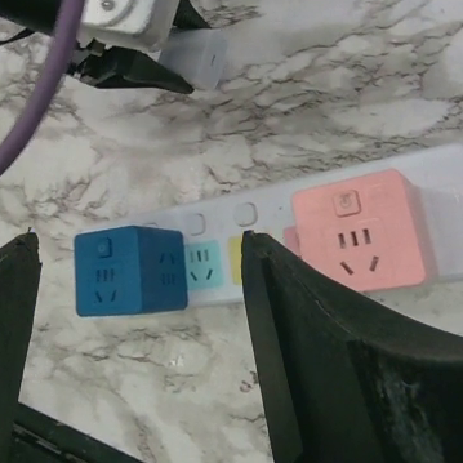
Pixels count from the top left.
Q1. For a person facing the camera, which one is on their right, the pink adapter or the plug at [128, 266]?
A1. the plug

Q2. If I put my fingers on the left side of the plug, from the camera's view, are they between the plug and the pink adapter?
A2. no

